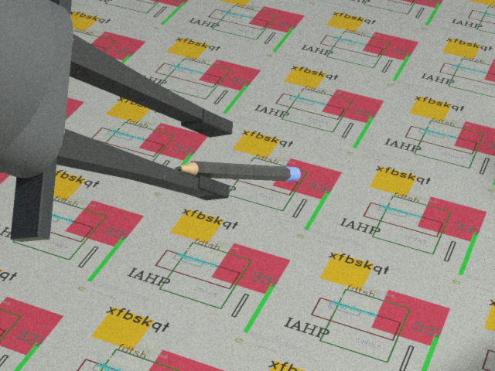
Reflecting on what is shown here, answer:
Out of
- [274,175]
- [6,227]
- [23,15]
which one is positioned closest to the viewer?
[23,15]

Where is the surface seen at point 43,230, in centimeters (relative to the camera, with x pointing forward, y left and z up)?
(36.5, 7.1, -1.6)

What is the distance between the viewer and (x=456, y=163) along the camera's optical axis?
203.5 cm

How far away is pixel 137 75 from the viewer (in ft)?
1.365

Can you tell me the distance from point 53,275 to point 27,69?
1.439 m

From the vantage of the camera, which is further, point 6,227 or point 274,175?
point 6,227

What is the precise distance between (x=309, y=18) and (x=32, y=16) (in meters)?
2.186

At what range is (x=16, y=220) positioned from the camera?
1.216ft

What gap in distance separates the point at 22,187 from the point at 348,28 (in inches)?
83.82

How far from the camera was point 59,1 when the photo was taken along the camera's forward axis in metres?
0.383

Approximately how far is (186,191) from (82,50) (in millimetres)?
84

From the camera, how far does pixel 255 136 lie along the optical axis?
81.89 inches

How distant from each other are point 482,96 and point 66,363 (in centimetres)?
111.1

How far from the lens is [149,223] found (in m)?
1.851

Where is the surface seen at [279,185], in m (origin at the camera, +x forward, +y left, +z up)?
(1.954, -0.060, -0.001)

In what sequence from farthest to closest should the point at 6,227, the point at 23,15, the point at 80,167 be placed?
the point at 6,227 > the point at 80,167 > the point at 23,15

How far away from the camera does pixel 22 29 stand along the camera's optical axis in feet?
1.073

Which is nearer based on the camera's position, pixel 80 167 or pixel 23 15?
pixel 23 15

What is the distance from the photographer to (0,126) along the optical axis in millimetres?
331

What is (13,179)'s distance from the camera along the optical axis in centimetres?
193.6

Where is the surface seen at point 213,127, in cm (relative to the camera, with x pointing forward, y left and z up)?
(45.6, 1.5, 2.5)

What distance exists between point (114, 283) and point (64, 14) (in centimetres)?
137.8
